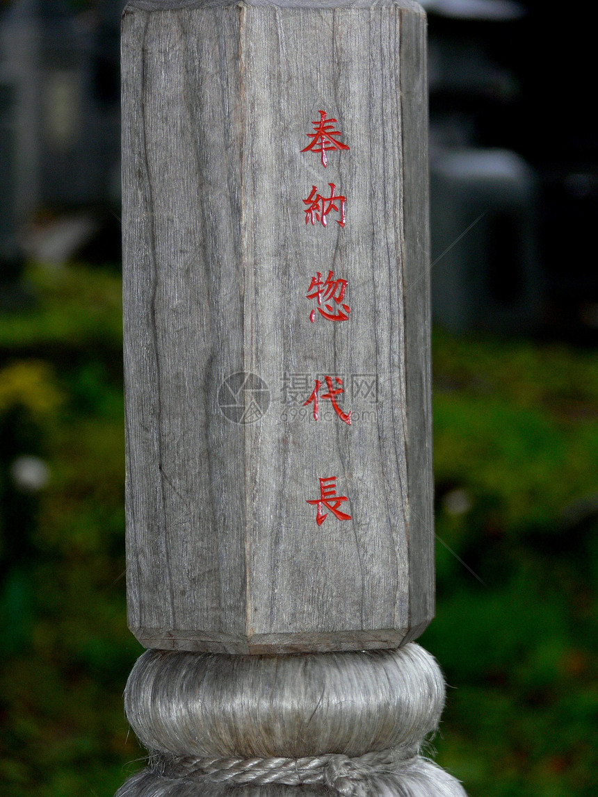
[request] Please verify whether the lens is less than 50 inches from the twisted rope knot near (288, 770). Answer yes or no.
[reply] Yes.
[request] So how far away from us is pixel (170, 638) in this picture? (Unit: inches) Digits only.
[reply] 26.2
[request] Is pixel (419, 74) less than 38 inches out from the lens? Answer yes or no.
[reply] Yes.
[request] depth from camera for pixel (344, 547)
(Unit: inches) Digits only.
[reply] 25.5
